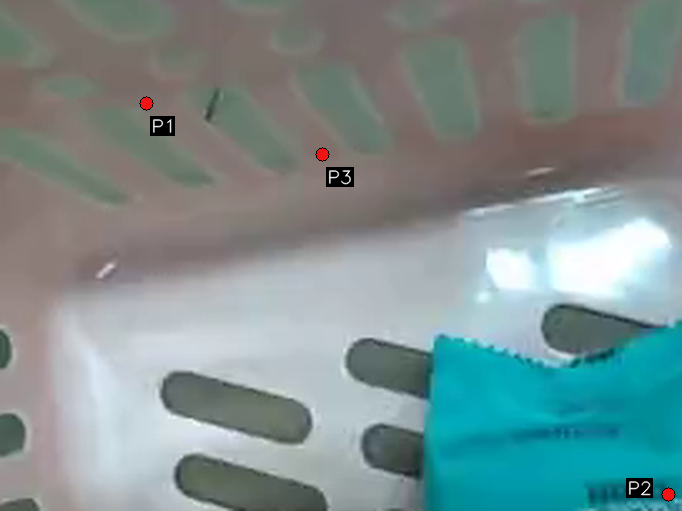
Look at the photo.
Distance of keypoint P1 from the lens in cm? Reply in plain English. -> It's 15.0 cm away.
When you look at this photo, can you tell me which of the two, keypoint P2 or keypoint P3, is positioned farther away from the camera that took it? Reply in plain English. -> I'd go with keypoint P3.
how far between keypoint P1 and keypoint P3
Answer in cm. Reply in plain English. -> 4.0 cm
